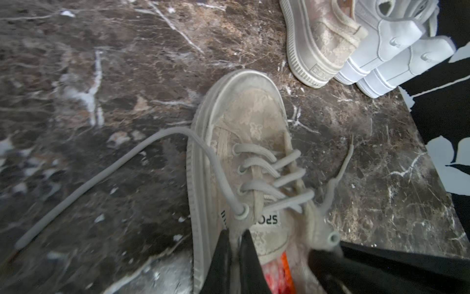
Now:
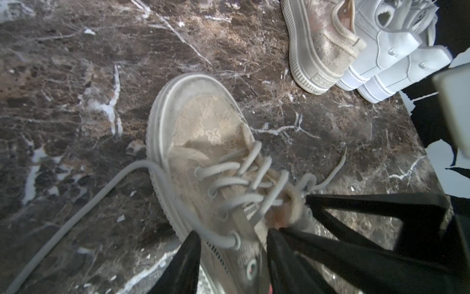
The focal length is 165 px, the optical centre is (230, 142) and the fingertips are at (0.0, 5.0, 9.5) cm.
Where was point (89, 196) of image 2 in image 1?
[63, 193]
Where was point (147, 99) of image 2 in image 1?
[132, 88]
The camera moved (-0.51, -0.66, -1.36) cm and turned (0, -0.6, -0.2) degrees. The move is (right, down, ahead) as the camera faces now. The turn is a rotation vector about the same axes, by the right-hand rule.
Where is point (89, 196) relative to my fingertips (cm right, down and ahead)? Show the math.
Match in image 1: (63, 193)
Lens distortion: small
Corrected for the turn = (63, 193) rotated by (0, 0.6, 0.2) degrees = (66, 192)
Parallax in x = 66 - 89 = -23 px
Pixels from centre = 66 - 230 = -164 px
Depth = (focal length * move right - pixels from centre * move ahead) / parallax = (165 * (-0.51) - (-164) * (-1.36)) / (-23) = (-84.15 - 223.04) / (-23) = -307.19 / (-23) = 13.4 cm
Right of the camera: about -11.5 cm
Down from the camera: about 4.1 cm
From the fingertips = (right, down, depth) - fingertips = (-11.5, 4.1, 13.4) - (0.0, 5.0, 9.5) = (-11.5, -0.9, 3.9) cm
Between the fingers? no
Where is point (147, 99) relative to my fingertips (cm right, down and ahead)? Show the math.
Match in image 1: (132, 88)
Lens distortion: small
Corrected for the turn = (132, 88) rotated by (0, 0.6, 0.2) degrees = (135, 88)
Parallax in x = 135 - 147 = -12 px
Pixels from centre = 135 - 230 = -95 px
Depth = (focal length * move right - pixels from centre * move ahead) / parallax = (165 * (-0.51) - (-95) * (-1.36)) / (-12) = (-84.15 - 129.2) / (-12) = -213.35 / (-12) = 17.8 cm
Right of the camera: about -8.9 cm
Down from the camera: about -4.3 cm
From the fingertips = (right, down, depth) - fingertips = (-8.9, -4.3, 17.8) - (0.0, 5.0, 9.5) = (-8.9, -9.3, 8.3) cm
Between the fingers? no
